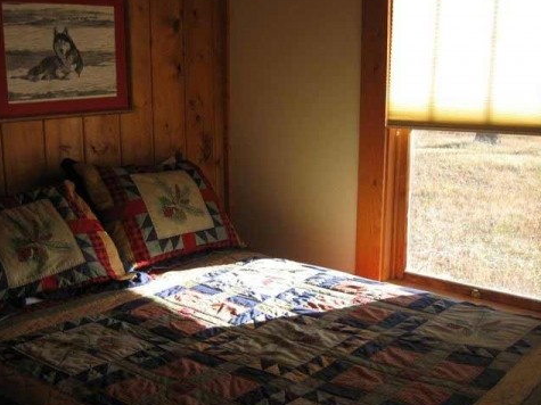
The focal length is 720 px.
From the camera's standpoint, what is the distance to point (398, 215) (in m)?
3.15

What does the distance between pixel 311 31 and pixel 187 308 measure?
1.48 metres

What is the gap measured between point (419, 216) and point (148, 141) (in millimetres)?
1254

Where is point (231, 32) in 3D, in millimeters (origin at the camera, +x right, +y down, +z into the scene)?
(-190, -833, 3552)

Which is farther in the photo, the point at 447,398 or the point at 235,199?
the point at 235,199

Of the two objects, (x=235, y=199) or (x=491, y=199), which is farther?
(x=235, y=199)

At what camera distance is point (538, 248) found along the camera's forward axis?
9.19 ft

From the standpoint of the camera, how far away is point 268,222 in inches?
141

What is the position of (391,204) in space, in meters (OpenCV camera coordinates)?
(0.52, 0.01, 3.14)

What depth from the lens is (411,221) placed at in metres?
3.13

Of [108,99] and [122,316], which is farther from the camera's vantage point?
[108,99]

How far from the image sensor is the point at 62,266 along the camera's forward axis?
2.46 m

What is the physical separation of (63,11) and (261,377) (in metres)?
1.73

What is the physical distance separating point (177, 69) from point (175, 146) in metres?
0.35

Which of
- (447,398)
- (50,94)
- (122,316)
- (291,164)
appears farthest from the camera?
(291,164)

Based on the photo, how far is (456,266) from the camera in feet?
9.94

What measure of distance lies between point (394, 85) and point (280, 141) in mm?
678

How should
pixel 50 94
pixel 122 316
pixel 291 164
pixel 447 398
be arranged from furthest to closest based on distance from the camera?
pixel 291 164
pixel 50 94
pixel 122 316
pixel 447 398

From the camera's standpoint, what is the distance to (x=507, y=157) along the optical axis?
2819 millimetres

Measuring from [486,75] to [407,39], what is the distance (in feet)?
1.24

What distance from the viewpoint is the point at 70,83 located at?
293 centimetres

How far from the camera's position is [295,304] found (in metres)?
2.45

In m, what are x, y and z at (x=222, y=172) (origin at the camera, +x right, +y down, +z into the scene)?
(-0.24, -0.15, 3.67)
